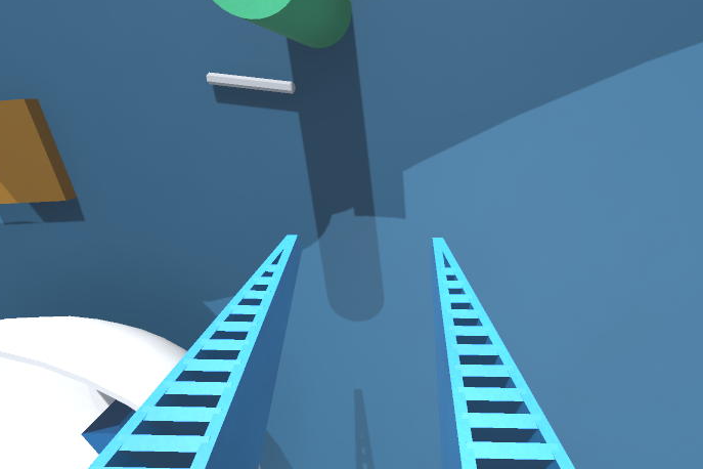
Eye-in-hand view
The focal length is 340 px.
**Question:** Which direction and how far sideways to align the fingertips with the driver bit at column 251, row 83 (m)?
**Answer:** 0.052 to the left

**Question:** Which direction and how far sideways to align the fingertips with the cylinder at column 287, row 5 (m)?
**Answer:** 0.017 to the left

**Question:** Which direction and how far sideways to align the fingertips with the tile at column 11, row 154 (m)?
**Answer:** 0.172 to the left

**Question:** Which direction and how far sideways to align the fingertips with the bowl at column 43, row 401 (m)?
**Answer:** 0.206 to the left

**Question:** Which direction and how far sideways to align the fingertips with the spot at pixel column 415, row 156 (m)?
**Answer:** 0.019 to the right

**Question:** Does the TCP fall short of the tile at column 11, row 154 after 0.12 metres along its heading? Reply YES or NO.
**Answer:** NO

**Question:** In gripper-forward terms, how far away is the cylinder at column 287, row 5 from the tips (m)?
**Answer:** 0.020

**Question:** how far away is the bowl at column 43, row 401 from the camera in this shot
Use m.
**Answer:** 0.213

